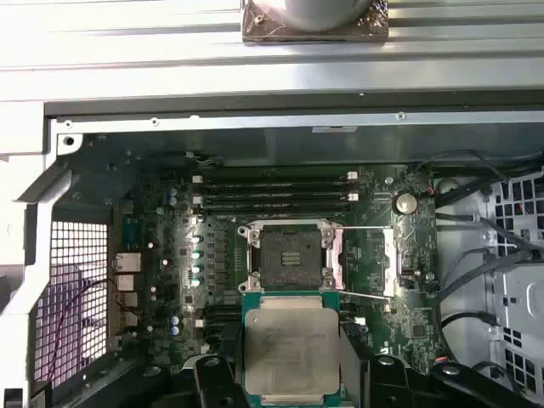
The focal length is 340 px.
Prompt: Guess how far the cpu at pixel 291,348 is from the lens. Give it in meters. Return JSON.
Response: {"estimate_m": 0.154}

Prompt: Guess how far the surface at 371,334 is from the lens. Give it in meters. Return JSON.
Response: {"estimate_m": 0.322}

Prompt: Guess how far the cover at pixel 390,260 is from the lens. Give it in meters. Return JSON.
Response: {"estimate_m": 0.283}

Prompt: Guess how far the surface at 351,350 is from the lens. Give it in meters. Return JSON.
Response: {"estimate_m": 0.131}

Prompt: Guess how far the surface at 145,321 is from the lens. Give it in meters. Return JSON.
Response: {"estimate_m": 0.322}

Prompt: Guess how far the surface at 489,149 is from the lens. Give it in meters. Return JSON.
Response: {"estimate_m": 0.291}

